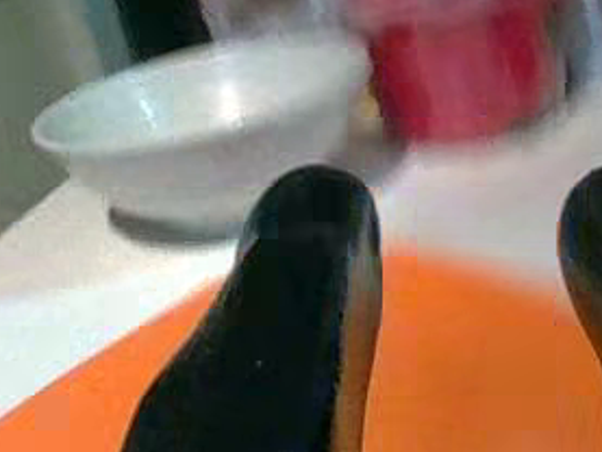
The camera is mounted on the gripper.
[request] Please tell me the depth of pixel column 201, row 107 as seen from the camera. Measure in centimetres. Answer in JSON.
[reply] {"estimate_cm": 48.7}
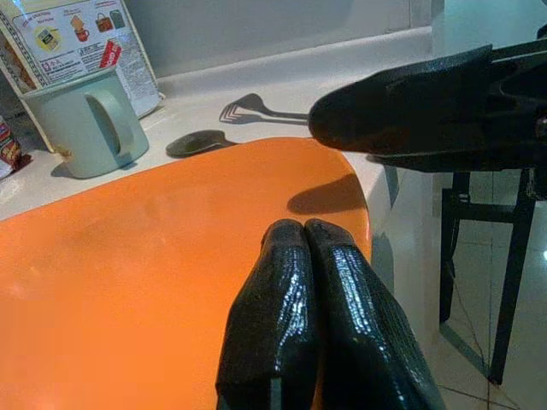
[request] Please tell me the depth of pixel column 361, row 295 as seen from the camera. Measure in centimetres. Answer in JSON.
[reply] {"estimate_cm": 6.4}
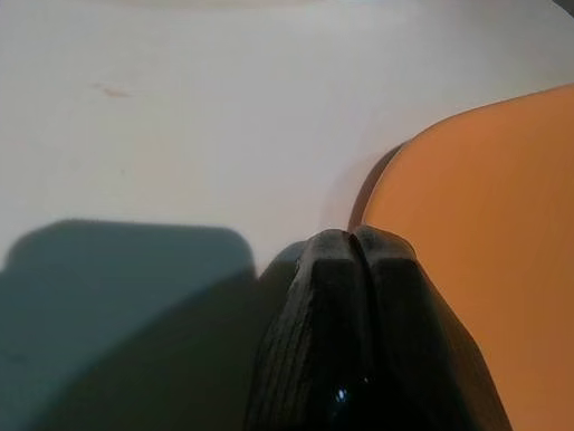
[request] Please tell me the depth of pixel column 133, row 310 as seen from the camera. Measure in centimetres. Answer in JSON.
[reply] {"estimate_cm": 10.4}
